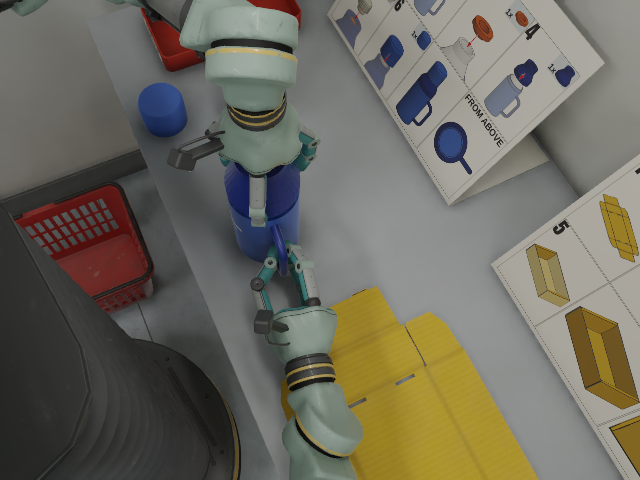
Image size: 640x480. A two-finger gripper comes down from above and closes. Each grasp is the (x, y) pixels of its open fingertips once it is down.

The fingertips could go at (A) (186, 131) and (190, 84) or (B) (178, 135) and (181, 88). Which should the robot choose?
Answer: B

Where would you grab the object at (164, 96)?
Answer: [[135, 120], [190, 104]]

